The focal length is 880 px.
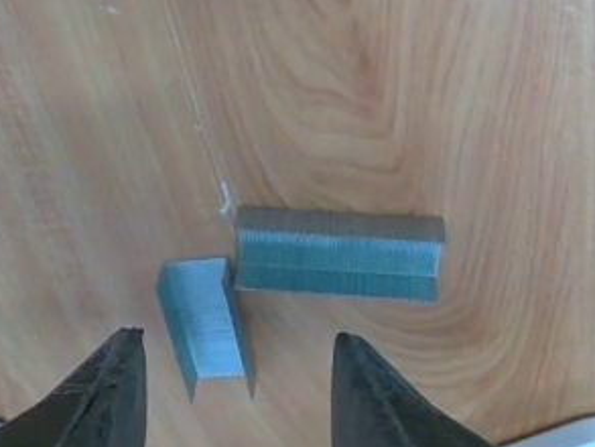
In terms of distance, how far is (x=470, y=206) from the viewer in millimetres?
151

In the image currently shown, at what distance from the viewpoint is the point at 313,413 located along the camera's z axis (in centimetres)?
18.0

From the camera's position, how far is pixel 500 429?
179 millimetres

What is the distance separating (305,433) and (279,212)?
5.5 cm

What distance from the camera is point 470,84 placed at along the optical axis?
139 mm

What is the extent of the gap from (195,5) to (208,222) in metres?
0.04

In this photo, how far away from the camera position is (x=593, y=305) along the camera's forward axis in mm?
161

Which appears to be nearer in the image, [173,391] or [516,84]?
[516,84]

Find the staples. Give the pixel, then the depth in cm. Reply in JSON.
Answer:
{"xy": [340, 254], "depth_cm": 15.2}

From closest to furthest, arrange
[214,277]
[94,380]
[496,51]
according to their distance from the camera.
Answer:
[94,380]
[496,51]
[214,277]

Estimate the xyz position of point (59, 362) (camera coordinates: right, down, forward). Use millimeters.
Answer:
(-49, 29, 177)

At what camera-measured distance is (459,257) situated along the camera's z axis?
157 mm

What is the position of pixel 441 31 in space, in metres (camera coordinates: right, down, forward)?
(0.021, -0.029, 0.134)

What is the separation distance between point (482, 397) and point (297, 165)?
6.3 centimetres

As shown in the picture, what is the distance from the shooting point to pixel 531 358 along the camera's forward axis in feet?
0.55

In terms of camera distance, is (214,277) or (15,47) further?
(214,277)

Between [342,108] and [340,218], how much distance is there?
0.066 ft

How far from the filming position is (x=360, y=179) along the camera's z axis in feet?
0.49
